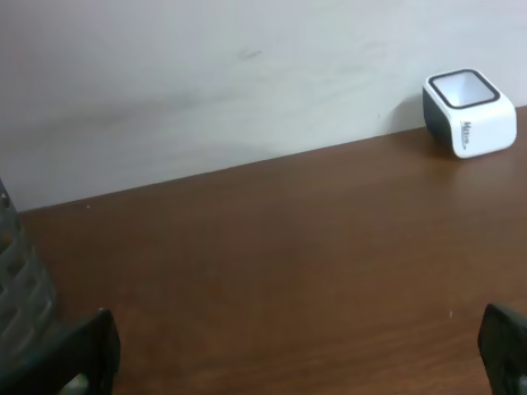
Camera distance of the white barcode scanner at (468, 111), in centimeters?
roughly 48 centimeters
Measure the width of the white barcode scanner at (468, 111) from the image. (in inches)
roughly 5 inches
